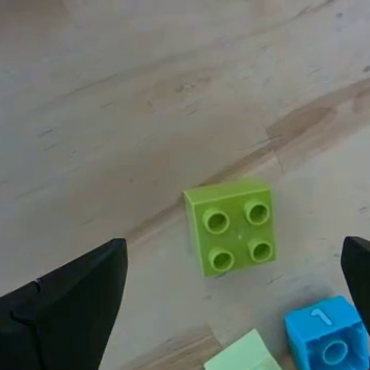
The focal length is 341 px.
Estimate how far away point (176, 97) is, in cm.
13.1
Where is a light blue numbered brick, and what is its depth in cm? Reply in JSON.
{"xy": [329, 334], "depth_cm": 15.6}
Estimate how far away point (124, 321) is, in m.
0.152
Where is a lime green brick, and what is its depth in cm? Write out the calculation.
Pixel: (230, 227)
Edges: (225, 182), (239, 268)
Span in pixels = sqrt((239 - 225)^2 + (268 - 182)^2) = 87 px
Real span: about 3.5 cm
Distance = focal length * real span / span in pixels = 341 * 3.5 / 87 = 13.7 cm
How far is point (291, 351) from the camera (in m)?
0.172
